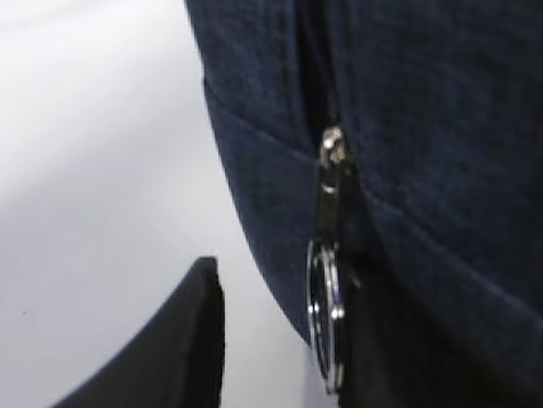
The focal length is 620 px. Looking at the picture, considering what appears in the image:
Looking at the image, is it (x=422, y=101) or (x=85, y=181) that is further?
(x=85, y=181)

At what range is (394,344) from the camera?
87mm

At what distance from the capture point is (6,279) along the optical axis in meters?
0.225

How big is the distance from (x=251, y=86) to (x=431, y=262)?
0.043 m

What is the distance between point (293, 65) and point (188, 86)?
0.207 m

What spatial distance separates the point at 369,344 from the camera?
9.1 cm

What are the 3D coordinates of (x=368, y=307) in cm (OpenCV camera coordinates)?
(1.5, 1.6, 9.7)

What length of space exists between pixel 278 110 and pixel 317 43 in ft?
0.060

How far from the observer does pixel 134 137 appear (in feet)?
0.888

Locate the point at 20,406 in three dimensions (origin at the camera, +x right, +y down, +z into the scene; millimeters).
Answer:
(-73, 59, 188)

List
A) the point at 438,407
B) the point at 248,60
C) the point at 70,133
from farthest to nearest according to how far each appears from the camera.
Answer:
the point at 70,133
the point at 248,60
the point at 438,407

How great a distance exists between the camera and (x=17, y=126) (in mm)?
289

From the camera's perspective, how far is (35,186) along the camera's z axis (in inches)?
10.12

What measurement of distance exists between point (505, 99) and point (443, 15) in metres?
0.012

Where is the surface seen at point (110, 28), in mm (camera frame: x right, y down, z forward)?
(-91, -99, 348)

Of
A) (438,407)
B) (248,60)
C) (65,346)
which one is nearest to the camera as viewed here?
(438,407)

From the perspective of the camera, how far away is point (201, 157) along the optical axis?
0.255 m

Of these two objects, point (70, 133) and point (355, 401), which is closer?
point (355, 401)

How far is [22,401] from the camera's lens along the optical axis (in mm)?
189

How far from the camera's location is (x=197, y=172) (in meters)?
0.249

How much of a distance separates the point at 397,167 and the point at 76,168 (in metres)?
0.198
